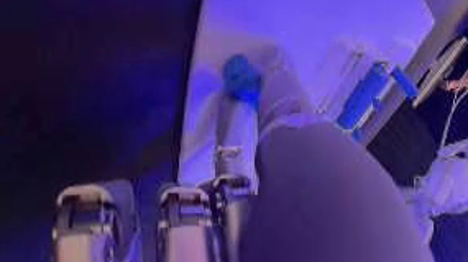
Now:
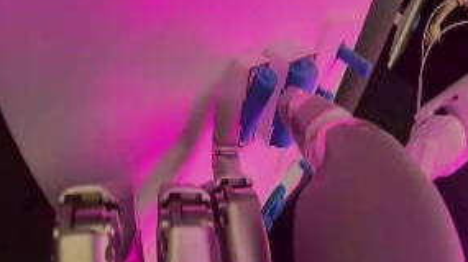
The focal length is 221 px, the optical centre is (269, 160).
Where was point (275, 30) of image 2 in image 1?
[366, 32]
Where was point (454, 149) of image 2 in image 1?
[467, 191]
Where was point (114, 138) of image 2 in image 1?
[256, 54]
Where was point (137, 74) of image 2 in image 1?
[293, 14]
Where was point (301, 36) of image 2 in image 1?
[376, 45]
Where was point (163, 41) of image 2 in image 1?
[315, 1]
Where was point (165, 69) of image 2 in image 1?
[307, 22]
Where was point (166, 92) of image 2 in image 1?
[299, 40]
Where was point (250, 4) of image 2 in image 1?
[363, 5]
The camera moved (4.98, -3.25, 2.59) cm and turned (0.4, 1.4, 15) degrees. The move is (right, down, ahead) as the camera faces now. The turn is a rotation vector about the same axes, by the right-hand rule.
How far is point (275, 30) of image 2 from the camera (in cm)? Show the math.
Same point in image 1: (366, 32)
Lens distortion: too large to triangulate
Estimated depth ≈ 14.4 cm
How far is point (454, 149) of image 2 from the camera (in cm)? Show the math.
Same point in image 1: (467, 191)
Lens distortion: too large to triangulate
Estimated depth ≈ 30.7 cm
